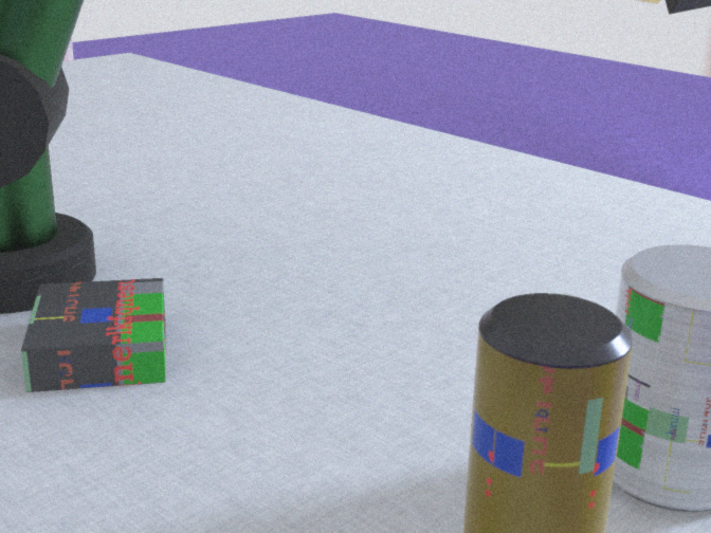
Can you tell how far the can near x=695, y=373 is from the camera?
42.2 cm
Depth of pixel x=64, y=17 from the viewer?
60.5 cm
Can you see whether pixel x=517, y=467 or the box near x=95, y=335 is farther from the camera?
the box near x=95, y=335
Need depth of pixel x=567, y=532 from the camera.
33.8 cm
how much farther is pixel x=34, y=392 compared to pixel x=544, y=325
21.7 cm
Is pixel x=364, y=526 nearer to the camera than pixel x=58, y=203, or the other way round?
pixel x=364, y=526
